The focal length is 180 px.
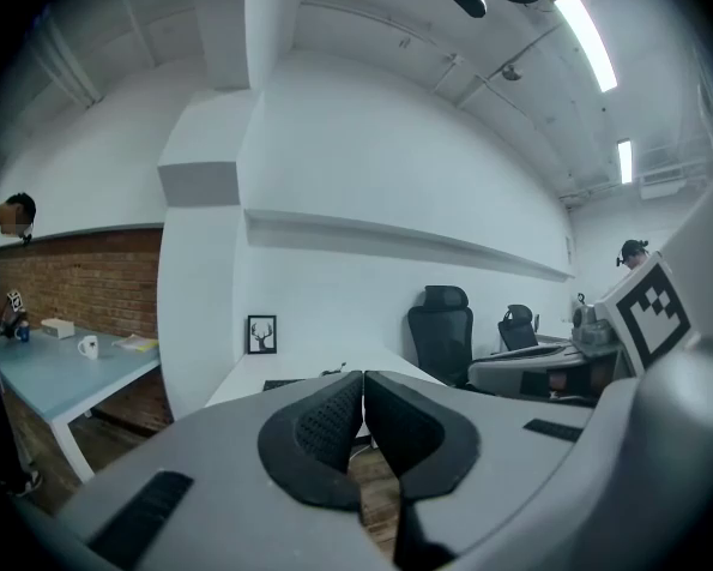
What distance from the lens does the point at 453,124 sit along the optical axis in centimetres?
124.5

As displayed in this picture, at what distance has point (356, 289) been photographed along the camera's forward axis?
1.074 m

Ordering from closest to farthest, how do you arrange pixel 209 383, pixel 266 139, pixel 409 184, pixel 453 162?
pixel 209 383 → pixel 266 139 → pixel 409 184 → pixel 453 162

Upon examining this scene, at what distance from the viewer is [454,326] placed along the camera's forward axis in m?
1.121

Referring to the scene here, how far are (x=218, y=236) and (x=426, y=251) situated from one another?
1.256 m

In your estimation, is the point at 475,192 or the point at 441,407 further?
the point at 475,192

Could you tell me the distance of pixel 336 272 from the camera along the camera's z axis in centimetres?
103.8

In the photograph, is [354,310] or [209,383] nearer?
[209,383]

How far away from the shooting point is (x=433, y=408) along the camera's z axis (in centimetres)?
6.2

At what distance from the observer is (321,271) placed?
1.012 m

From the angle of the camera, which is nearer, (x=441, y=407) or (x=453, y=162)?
(x=441, y=407)

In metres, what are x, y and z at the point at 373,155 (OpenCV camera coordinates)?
(0.099, -0.796, 0.955)

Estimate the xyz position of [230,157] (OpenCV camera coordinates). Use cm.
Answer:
(-52.1, -52.0, 56.1)

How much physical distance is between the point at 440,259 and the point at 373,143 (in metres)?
0.945

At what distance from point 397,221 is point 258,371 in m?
1.015

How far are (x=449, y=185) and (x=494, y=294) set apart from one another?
112.4 centimetres

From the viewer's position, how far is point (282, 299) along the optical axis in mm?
941

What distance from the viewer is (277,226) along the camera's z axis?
93.8cm

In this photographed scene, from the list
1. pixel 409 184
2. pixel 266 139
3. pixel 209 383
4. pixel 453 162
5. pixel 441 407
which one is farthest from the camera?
pixel 453 162

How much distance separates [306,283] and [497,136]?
2.920 metres

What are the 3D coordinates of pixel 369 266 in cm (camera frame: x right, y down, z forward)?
(8.1, -11.5, 110.4)

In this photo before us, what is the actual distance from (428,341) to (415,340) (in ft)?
0.304

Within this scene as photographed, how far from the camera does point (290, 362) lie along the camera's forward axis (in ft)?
2.533
